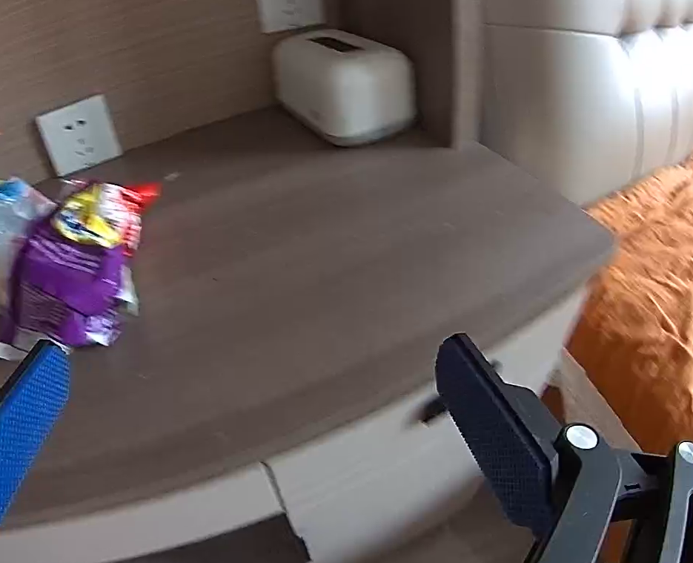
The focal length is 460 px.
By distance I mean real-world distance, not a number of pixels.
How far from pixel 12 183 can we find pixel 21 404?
387mm

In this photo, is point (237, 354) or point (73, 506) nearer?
point (73, 506)

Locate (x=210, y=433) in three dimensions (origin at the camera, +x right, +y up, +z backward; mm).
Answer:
(-73, -88, -240)

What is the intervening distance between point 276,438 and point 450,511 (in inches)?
27.31

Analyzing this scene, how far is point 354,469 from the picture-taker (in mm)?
360

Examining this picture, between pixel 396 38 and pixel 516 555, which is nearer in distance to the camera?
pixel 396 38

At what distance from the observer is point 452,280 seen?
323mm

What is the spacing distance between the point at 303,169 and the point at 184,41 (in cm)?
22.2

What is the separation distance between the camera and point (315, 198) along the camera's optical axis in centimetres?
40.5

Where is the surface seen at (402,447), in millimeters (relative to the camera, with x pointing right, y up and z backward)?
(53, -144, -378)

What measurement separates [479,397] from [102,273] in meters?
0.25

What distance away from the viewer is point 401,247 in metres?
0.35

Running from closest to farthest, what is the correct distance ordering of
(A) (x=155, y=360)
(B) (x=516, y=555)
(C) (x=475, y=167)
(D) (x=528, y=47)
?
1. (A) (x=155, y=360)
2. (C) (x=475, y=167)
3. (D) (x=528, y=47)
4. (B) (x=516, y=555)

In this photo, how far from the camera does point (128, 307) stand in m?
0.31

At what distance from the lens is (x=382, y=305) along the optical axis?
308 mm

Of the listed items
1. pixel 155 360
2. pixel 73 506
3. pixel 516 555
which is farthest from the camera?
pixel 516 555

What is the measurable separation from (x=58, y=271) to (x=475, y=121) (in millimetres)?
417

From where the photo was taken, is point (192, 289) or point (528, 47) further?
point (528, 47)

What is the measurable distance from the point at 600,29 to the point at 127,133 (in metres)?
0.71

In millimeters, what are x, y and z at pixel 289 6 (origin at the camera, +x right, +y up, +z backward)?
(-59, 339, -488)

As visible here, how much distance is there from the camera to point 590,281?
33.0 cm

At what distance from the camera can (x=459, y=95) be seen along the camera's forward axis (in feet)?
1.38

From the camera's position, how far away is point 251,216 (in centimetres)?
38.8
